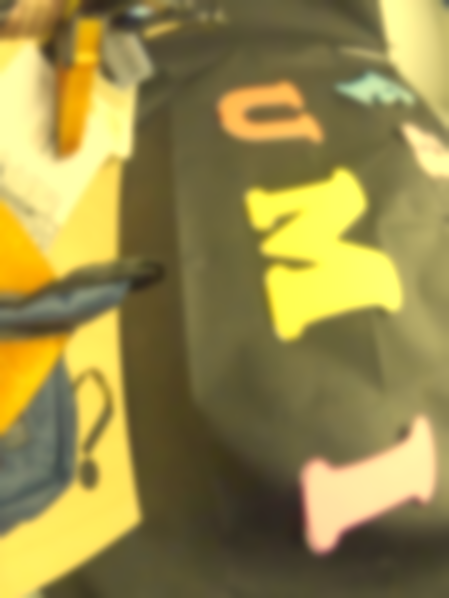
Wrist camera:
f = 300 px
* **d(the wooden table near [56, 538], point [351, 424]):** 554 millimetres.
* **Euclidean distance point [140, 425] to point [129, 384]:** 87 millimetres.
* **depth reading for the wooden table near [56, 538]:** 248 millimetres.
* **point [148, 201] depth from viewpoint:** 675 millimetres.
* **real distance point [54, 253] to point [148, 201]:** 324 millimetres.
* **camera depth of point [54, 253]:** 420 millimetres.
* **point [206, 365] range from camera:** 506 millimetres.
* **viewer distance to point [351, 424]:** 415 millimetres.
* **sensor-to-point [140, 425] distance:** 518 millimetres.
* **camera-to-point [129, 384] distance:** 549 millimetres.
